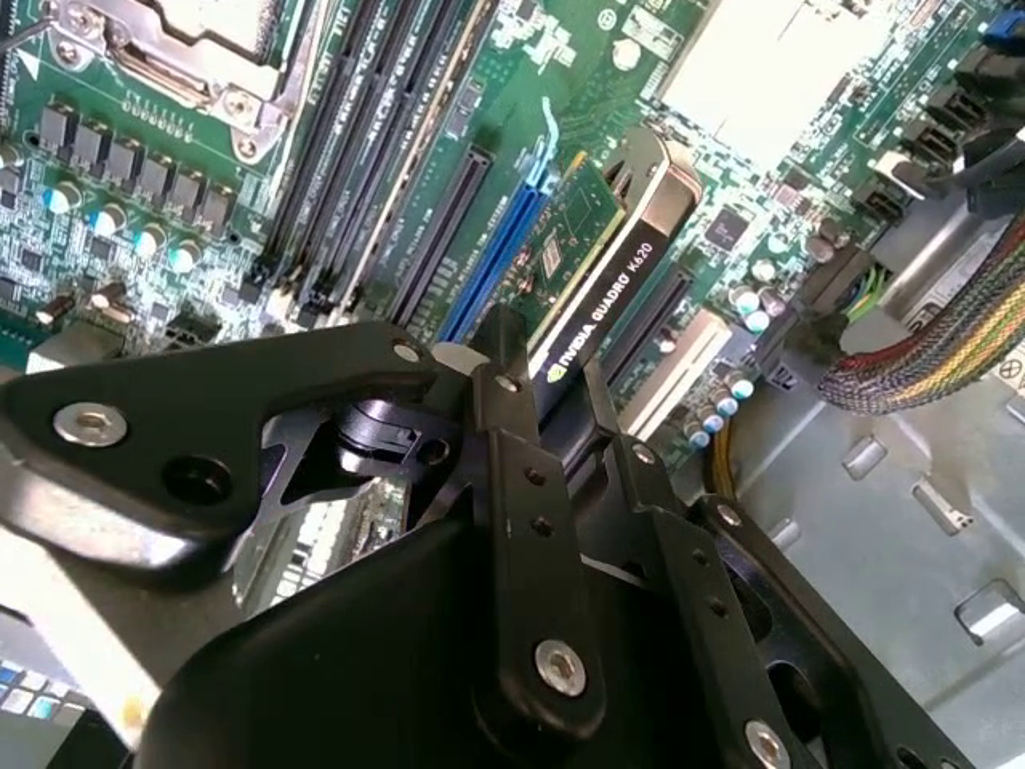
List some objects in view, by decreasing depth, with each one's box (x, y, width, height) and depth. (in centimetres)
- green motherboard: [0, 0, 999, 407], 20.8 cm
- braided cable bundle: [818, 215, 207, 200], 15.2 cm

